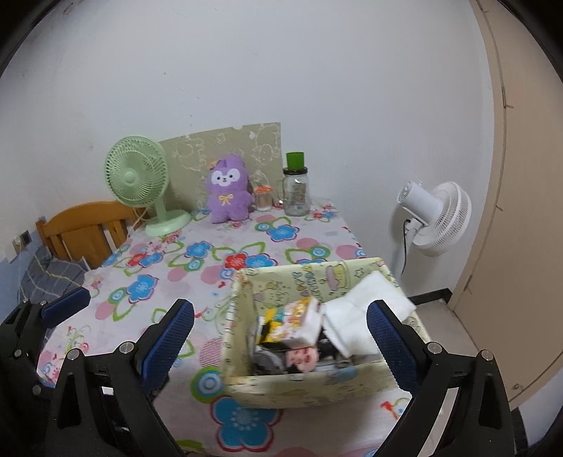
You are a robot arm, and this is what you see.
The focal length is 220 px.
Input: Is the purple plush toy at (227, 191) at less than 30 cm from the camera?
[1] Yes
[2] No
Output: 2
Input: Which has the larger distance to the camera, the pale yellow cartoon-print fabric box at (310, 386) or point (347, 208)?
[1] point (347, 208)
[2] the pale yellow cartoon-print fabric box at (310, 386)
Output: 1
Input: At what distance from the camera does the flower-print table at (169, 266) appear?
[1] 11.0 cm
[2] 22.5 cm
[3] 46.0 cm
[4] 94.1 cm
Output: 3
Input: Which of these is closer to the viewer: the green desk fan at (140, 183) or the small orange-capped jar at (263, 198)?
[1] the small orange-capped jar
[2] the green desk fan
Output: 2
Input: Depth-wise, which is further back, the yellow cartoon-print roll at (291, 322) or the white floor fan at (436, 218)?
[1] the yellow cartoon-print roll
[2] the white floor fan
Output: 2
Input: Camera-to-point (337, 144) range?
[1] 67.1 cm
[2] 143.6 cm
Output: 1
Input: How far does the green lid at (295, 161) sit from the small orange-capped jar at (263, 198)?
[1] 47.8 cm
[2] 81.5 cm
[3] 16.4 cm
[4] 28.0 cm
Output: 3
